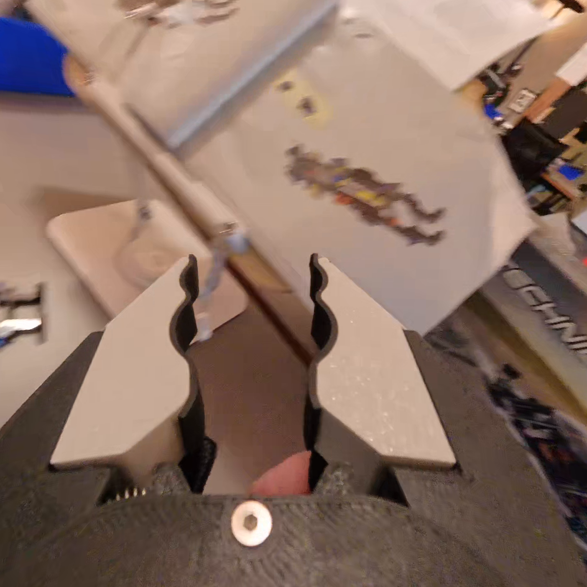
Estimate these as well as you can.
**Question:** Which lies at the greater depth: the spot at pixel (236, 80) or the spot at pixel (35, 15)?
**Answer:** The spot at pixel (35, 15)

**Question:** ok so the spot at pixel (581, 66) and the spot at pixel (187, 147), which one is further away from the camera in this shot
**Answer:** The spot at pixel (581, 66)

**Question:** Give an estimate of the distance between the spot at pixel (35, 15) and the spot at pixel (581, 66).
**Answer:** 6695 mm

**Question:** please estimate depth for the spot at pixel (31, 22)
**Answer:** 433 mm

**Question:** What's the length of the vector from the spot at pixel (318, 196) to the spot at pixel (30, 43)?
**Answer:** 504 mm

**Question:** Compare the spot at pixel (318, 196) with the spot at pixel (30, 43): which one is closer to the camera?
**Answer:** The spot at pixel (318, 196)

